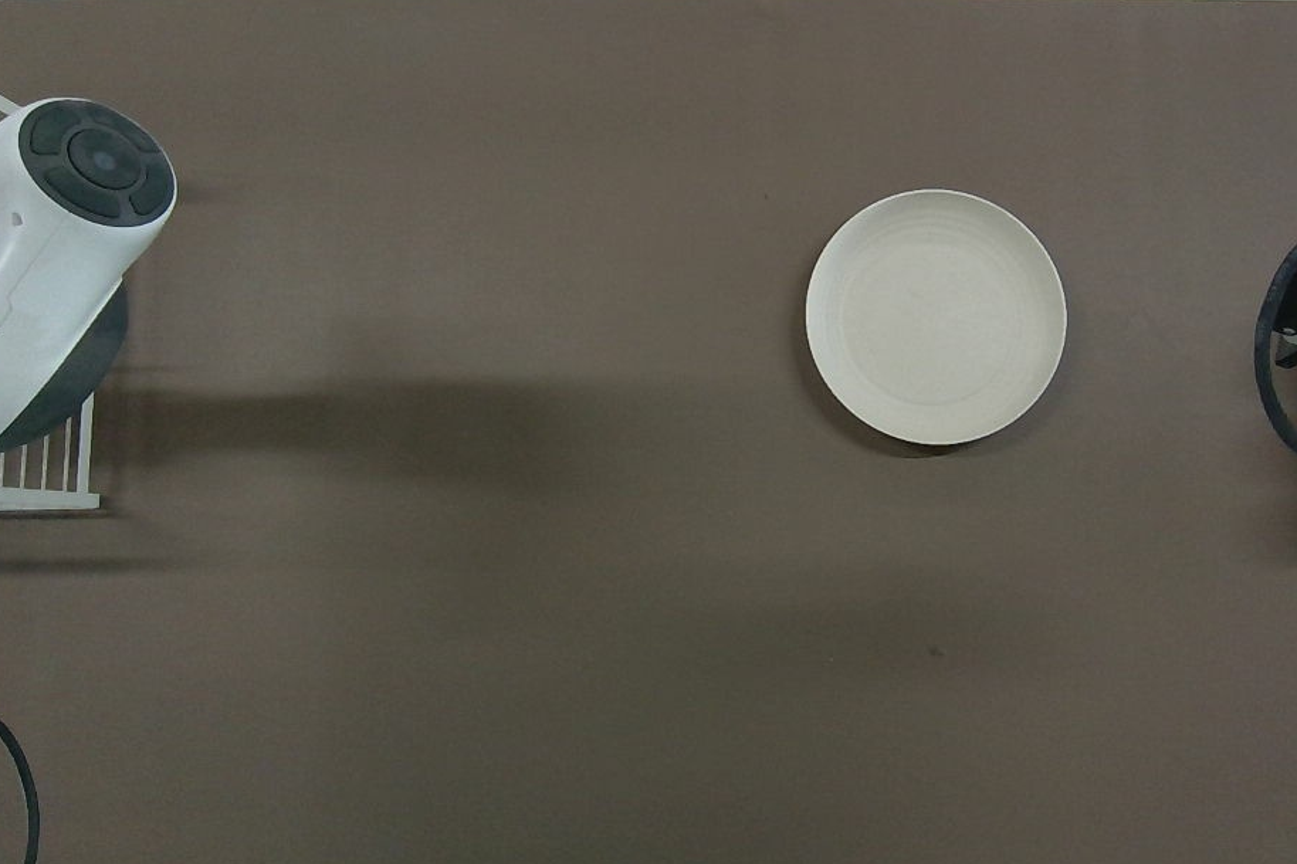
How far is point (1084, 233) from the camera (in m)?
0.879
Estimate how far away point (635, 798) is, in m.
0.817
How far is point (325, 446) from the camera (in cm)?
84.8
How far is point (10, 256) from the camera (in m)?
0.442
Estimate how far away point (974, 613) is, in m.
0.842
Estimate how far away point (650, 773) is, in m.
0.821
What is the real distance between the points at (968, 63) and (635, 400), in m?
0.435
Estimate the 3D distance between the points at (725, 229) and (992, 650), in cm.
43.9
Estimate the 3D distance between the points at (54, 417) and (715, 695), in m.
0.531
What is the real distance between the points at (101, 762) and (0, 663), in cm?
12.8
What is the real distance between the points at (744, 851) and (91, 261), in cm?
64.3
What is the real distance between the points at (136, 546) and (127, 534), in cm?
1.4
